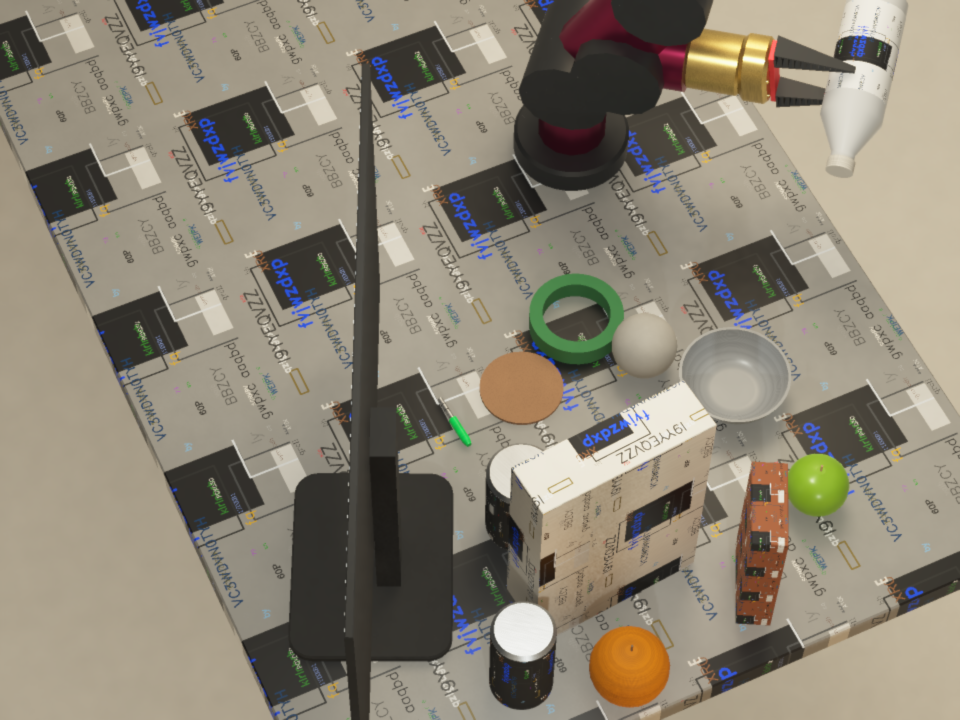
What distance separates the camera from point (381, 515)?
2528 mm

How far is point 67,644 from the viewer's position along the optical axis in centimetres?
333.4

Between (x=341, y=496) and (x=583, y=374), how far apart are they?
0.31m

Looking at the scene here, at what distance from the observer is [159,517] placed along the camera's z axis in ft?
11.27

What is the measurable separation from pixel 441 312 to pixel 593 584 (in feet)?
1.38

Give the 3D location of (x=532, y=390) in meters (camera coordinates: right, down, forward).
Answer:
(0.058, 0.034, 2.795)

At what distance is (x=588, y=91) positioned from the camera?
9.161 feet

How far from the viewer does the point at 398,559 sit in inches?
102.64

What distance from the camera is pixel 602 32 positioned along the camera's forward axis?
2737 millimetres

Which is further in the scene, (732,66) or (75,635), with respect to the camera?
(75,635)

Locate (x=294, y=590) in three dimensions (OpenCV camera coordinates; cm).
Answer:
(-19.4, 24.1, 265.5)

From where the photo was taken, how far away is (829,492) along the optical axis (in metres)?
2.67

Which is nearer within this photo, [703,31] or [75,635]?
[703,31]

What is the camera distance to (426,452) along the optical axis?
108.53 inches

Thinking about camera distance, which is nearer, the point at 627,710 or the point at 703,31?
the point at 627,710

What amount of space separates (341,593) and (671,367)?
458 mm

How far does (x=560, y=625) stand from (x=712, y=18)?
154.0 centimetres

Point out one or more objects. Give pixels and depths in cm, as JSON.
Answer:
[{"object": "box", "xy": [610, 508], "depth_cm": 246.3}, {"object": "monitor", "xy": [375, 518], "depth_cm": 253.4}]
